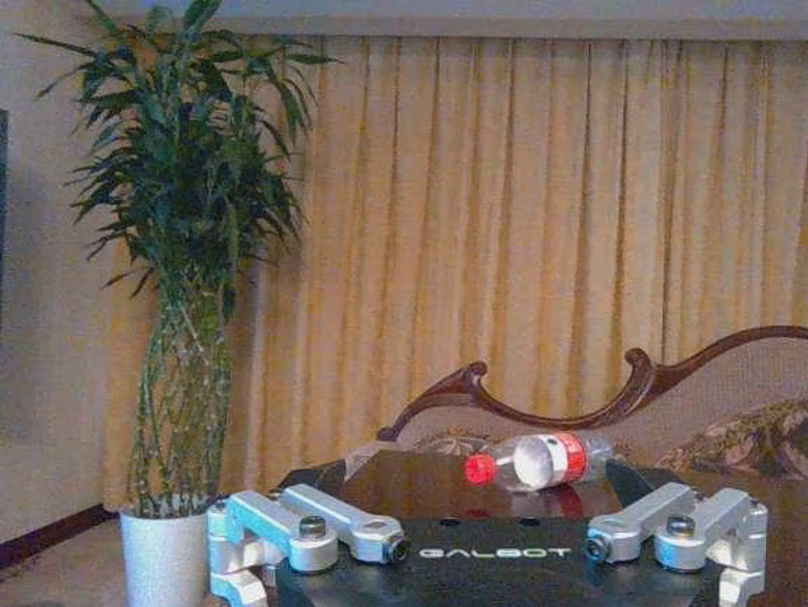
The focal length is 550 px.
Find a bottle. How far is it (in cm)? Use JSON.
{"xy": [533, 462], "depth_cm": 63.8}
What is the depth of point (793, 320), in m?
2.41
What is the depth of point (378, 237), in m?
2.54
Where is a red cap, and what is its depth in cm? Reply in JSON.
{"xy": [480, 465], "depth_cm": 58.8}
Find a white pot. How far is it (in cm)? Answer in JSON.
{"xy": [165, 551], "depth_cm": 180.2}
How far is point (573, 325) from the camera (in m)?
2.48
